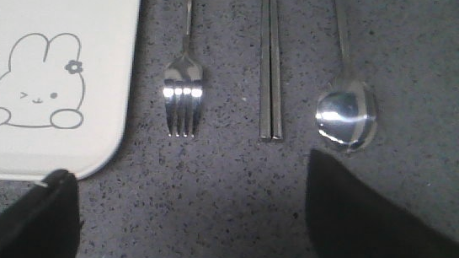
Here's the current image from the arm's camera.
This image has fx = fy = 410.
In what sideways direction, relative to this photo, does the spoon at pixel (345, 115) have to be moved to line up with the gripper? Format: JSON

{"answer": "left"}

Out of reach or not: with a 9 cm straight-line reach from the fingertips, is the fork at pixel (183, 81) out of reach? Format: JSON

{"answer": true}

